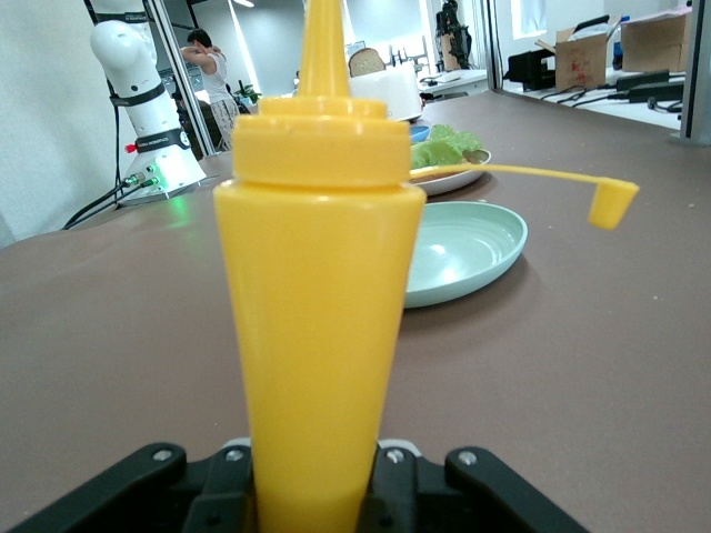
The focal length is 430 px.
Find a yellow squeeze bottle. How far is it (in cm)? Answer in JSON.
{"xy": [319, 213], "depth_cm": 7.4}
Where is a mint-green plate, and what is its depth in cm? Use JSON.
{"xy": [470, 241], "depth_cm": 41.6}
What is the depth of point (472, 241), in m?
0.415
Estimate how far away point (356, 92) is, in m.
1.290
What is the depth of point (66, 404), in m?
0.325
